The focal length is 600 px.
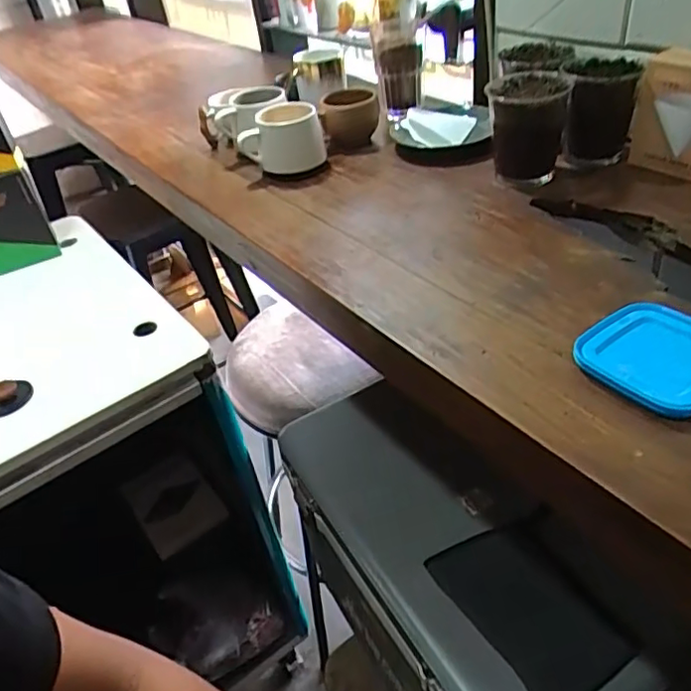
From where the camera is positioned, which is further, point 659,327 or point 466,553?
point 466,553

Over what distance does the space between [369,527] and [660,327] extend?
15.09 inches

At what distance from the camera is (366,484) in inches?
28.72

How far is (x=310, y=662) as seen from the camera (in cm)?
141.1

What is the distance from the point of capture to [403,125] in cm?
84.0

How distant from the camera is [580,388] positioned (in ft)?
1.45

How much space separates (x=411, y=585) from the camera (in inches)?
25.10

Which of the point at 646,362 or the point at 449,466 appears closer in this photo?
the point at 646,362

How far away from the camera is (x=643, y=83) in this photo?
0.64 m

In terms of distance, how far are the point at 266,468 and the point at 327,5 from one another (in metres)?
1.01

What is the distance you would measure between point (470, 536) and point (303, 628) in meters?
0.79

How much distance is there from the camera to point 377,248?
64.0cm

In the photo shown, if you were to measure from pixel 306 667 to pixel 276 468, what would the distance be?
46.2cm

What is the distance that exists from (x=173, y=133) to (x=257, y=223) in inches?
15.48

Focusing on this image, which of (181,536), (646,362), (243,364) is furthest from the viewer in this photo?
(181,536)

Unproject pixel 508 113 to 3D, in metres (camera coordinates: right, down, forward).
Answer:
(0.176, -0.250, 0.652)

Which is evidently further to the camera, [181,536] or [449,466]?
[181,536]

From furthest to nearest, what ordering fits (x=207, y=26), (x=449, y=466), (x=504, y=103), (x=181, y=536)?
1. (x=207, y=26)
2. (x=181, y=536)
3. (x=449, y=466)
4. (x=504, y=103)

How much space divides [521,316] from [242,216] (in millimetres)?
374

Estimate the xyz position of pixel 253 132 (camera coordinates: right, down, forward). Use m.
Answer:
(-0.116, -0.269, 0.764)

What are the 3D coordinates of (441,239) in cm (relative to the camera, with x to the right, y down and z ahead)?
(10.1, -11.1, 63.4)

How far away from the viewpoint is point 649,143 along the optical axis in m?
0.67

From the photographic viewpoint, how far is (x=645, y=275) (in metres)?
0.55
